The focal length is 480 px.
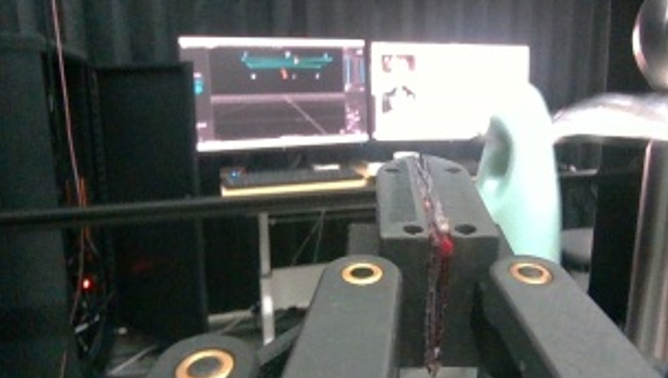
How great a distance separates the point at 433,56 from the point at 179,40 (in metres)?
0.813

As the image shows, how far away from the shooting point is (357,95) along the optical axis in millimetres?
1588

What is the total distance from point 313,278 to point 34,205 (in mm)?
871

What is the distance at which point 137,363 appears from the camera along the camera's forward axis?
1.858 meters

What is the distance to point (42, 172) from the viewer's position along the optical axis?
125.6cm

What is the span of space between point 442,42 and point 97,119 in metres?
1.212

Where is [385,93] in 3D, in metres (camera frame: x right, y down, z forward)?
(0.178, -0.324, 1.603)

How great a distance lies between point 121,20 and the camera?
1.734 metres

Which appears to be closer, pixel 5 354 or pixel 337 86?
pixel 5 354

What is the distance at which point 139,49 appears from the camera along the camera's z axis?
1.764 m

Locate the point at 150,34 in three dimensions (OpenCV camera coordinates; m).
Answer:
(-0.654, -0.558, 1.762)

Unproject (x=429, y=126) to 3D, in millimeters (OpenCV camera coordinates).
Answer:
(335, -218, 1639)

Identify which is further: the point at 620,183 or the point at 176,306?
the point at 176,306

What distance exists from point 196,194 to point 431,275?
147.8cm

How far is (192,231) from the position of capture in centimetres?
156.9

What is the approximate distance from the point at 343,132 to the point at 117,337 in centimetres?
127.7

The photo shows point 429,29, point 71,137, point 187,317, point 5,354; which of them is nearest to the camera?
point 5,354

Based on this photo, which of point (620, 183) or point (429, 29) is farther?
point (429, 29)

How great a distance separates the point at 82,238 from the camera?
5.551ft

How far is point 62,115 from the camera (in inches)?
52.38

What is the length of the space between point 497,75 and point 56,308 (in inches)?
59.51

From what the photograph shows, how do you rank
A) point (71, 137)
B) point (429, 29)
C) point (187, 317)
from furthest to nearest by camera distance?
point (429, 29) > point (187, 317) > point (71, 137)

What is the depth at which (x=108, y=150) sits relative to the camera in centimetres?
170.7
